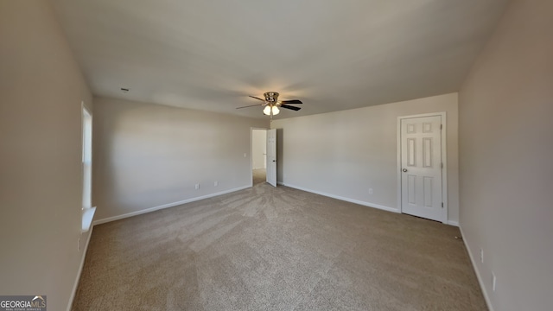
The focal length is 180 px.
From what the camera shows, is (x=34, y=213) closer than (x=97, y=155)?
Yes

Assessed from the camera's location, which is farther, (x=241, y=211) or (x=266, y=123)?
(x=266, y=123)

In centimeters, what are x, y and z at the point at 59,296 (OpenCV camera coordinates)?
(-163, 106, 133)

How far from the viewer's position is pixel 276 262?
2.14m

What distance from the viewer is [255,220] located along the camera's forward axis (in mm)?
3312

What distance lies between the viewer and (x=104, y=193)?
324cm

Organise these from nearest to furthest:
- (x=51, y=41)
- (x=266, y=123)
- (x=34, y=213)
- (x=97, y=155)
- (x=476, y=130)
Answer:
(x=34, y=213) → (x=51, y=41) → (x=476, y=130) → (x=97, y=155) → (x=266, y=123)

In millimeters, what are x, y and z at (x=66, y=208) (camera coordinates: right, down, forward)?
(-1831, 464, 1550)

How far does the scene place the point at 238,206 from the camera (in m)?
4.01

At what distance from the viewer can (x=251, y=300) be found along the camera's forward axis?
162cm

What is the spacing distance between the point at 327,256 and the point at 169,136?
12.8 ft

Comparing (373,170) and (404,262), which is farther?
(373,170)

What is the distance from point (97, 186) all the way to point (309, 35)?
4.16m

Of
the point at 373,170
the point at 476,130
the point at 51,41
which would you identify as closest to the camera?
the point at 51,41

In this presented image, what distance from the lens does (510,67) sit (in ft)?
4.10

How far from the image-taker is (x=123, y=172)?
3434mm

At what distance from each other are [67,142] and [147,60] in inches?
41.8

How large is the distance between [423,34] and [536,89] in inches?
33.3

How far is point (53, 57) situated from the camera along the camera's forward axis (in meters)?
1.28

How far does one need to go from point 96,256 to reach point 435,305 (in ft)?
12.3

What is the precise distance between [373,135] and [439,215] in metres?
1.89

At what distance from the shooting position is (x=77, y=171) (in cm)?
189

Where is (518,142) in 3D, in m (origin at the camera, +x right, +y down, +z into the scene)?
(1.52, -0.08, 1.11)
